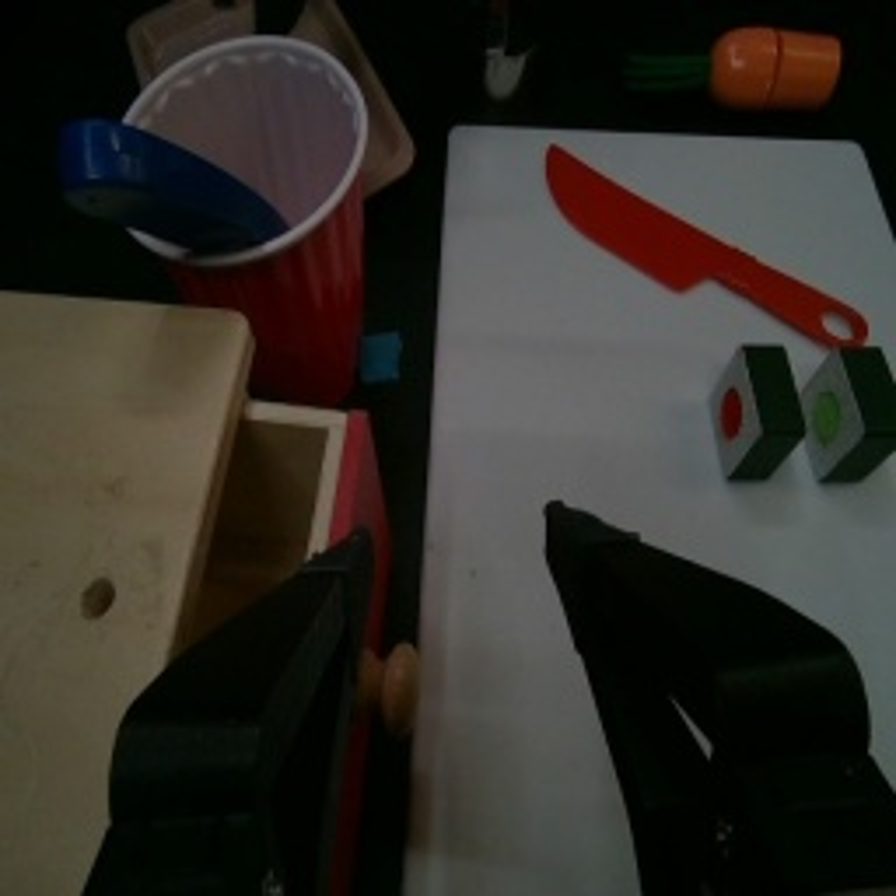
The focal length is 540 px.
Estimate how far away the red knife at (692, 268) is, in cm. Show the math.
Actual size ≈ 3.2 cm
Edges: (680, 291), (711, 235)
Apparent size = sqrt((711 - 680)^2 + (291 - 235)^2) = 64 px
Depth = focal length * actual size / apparent size = 540 * 3.2 / 64 = 27.0 cm
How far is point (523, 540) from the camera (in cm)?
22.9
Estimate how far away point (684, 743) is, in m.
0.11
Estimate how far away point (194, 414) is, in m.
0.15
